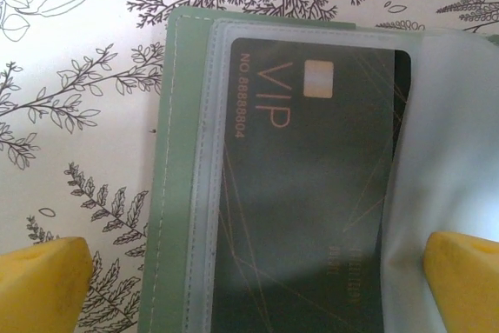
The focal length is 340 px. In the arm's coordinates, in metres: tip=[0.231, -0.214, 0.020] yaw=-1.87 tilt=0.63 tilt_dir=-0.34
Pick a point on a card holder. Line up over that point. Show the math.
Card holder: at (172, 179)
Where the gripper would land: (258, 250)
Offset right in the picture ≈ -0.024 m
Offset up in the picture ≈ 0.020 m
Picture right, in the arm's axes = (cos(yaw), sin(yaw)) = (cos(-1.87), sin(-1.87)) = (-0.295, -0.956)
Picture up, in the arm's axes = (-sin(yaw), cos(yaw)) = (0.956, -0.295)
Move = offset right * picture right + offset up * picture up = -0.024 * (-0.295, -0.956) + 0.020 * (0.956, -0.295) = (0.026, 0.017) m
Goal = tip + move = (0.231, -0.214) + (0.026, 0.017) = (0.257, -0.197) m
Length of the move = sqrt(0.026^2 + 0.017^2) = 0.031 m
Lined up already (within 0.02 m)? 0.031 >= 0.02, so no
